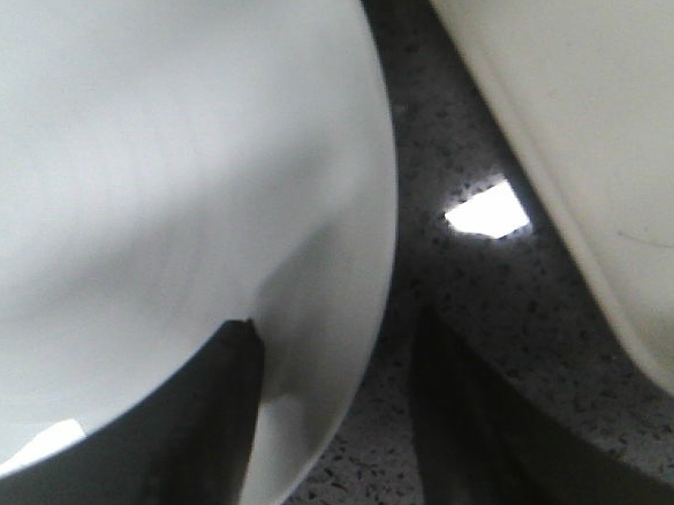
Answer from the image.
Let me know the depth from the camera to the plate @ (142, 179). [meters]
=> 0.12 meters
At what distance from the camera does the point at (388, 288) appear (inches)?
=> 5 inches
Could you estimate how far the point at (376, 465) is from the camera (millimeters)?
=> 133 millimeters
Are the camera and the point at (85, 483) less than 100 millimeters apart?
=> yep
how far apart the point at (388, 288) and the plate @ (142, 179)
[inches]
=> 2 inches
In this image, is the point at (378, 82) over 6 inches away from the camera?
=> nope
